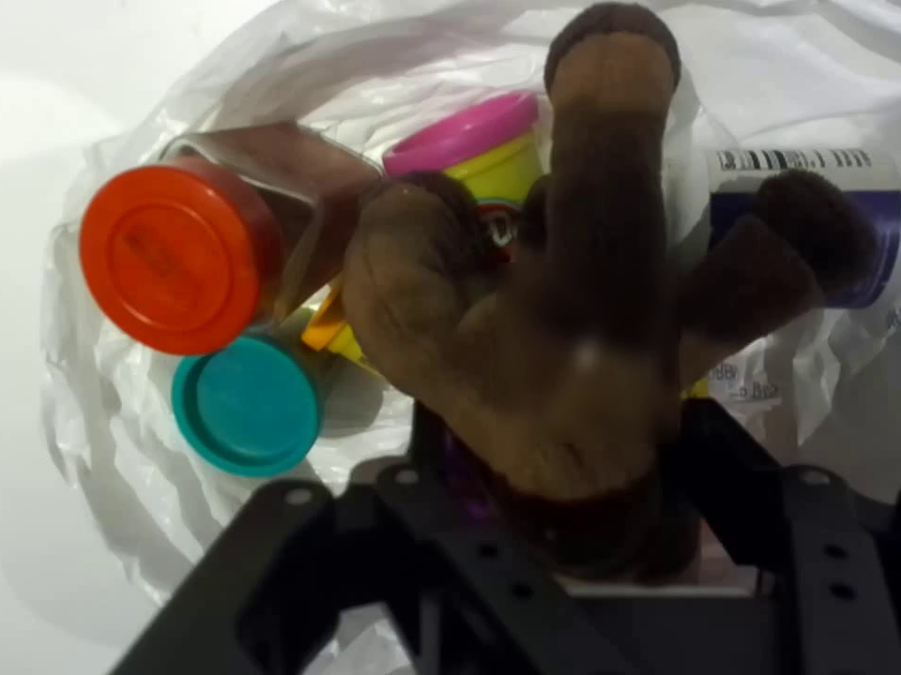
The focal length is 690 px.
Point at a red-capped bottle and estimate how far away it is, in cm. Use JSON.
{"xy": [170, 258], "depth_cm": 15.3}
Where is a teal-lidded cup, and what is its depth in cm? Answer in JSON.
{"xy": [249, 405], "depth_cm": 22.2}
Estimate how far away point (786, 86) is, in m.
0.20
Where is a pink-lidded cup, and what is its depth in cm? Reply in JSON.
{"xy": [484, 141], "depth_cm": 19.4}
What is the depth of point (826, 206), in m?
0.15
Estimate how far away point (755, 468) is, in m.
0.13
